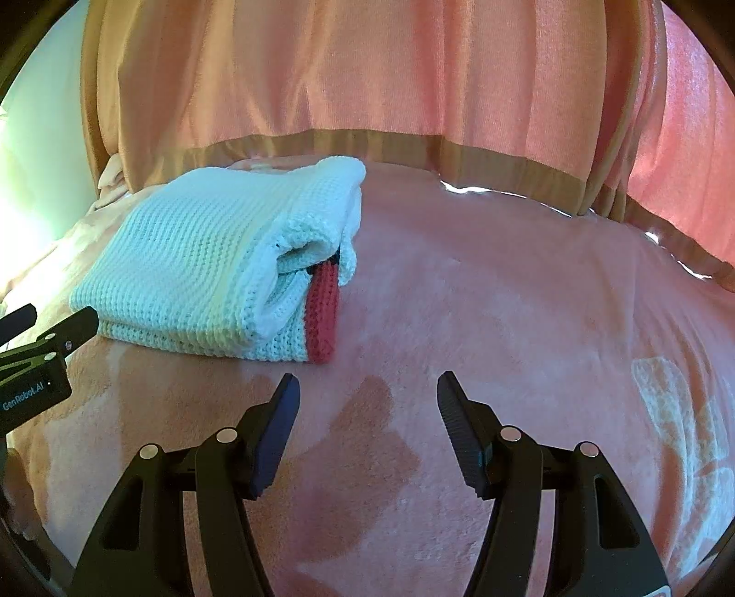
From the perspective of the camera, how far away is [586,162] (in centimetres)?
33.5

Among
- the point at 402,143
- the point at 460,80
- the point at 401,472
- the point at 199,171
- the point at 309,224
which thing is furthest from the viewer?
the point at 402,143

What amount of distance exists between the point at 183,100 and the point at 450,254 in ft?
1.727

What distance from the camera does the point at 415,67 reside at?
332 mm

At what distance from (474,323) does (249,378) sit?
0.156 m

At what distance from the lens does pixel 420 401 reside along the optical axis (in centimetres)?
15.0

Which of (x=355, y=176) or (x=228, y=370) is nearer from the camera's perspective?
(x=228, y=370)

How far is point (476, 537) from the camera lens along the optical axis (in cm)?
9.3

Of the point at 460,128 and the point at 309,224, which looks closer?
the point at 309,224

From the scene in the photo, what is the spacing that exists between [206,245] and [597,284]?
0.380 m

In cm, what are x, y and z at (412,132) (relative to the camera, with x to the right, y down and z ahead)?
(7.1, -30.1, 42.0)

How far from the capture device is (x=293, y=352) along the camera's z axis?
0.155 metres

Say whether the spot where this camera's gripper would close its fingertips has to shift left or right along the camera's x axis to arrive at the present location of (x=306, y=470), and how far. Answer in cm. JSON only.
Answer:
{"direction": "left", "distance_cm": 3.2}

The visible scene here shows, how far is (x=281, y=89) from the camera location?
1.154 feet

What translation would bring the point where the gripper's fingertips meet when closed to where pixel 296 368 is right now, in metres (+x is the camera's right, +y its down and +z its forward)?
(-0.046, 0.000, 0.033)

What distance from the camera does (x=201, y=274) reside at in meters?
0.150

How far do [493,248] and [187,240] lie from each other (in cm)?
28.7

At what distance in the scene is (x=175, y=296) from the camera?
139 millimetres

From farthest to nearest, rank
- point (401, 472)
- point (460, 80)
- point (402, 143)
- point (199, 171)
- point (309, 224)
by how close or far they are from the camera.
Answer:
point (402, 143) → point (460, 80) → point (199, 171) → point (309, 224) → point (401, 472)

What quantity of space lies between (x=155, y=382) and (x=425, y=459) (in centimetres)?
17.0

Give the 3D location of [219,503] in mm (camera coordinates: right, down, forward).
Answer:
(-35, 45, 47)

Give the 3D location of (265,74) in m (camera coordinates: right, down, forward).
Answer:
(-0.173, -0.379, 0.324)

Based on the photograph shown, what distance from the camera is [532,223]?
1.149 ft

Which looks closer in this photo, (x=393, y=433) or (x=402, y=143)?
(x=393, y=433)

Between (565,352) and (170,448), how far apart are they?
0.269m

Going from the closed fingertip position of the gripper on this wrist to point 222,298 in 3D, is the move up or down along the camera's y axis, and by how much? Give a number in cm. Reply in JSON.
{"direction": "up", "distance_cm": 4.1}

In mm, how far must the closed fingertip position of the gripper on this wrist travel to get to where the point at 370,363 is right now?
39
